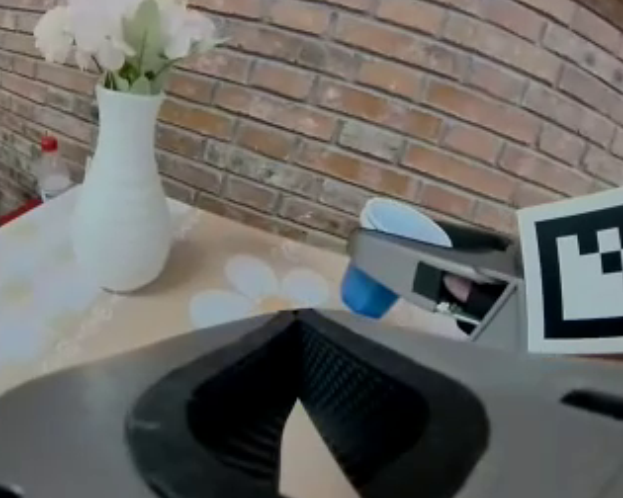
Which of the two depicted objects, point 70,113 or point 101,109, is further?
point 70,113

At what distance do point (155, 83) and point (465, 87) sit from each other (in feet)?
1.602

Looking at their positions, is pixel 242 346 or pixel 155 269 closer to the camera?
pixel 242 346

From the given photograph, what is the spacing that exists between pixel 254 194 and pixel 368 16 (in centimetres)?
40.1

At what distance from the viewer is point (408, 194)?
554mm

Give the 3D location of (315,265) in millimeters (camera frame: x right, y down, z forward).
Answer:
(6, 25, 440)

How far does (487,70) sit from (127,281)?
611 mm

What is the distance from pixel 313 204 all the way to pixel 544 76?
50.3 centimetres

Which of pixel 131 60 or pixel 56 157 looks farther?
pixel 56 157

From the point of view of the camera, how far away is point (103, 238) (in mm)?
240

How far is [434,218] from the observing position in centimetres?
57.3

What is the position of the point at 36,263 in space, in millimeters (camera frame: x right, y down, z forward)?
(-296, 35, 260)

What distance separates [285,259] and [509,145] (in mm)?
451

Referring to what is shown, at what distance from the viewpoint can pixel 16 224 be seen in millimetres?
280

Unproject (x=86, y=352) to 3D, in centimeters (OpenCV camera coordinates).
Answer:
(-19.1, 10.2, 22.6)

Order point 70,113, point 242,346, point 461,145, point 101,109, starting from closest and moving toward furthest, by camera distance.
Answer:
point 242,346
point 101,109
point 461,145
point 70,113

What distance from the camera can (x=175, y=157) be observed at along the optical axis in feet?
1.872

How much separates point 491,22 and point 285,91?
15.23 inches

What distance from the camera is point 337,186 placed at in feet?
1.843

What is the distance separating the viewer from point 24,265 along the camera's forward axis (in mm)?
251

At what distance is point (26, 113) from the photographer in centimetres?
56.2

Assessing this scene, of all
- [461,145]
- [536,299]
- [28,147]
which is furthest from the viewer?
[28,147]

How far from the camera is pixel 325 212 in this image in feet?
1.947
